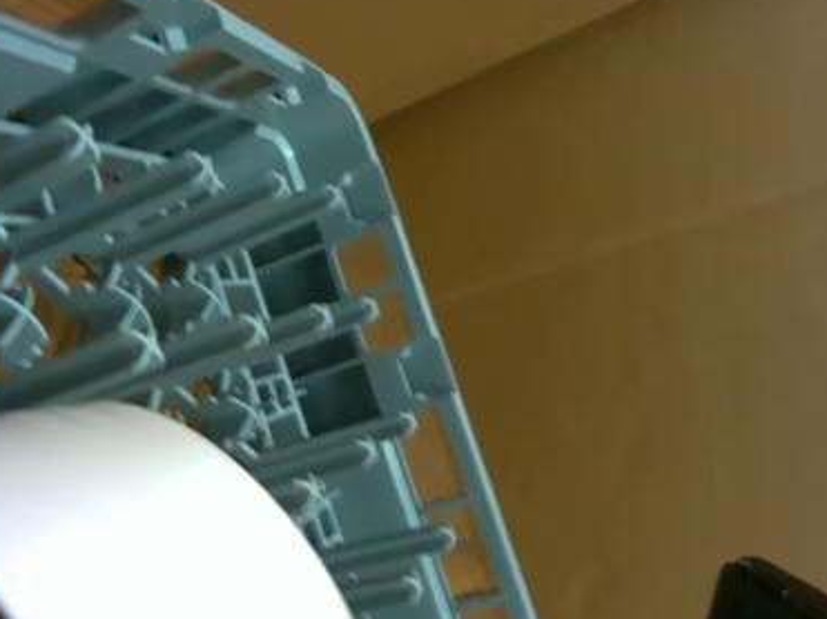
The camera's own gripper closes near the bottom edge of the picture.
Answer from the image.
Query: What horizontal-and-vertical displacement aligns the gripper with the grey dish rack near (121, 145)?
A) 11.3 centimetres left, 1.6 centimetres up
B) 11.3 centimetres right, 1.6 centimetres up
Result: A)
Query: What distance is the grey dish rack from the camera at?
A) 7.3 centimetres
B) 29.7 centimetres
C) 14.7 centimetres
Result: B)
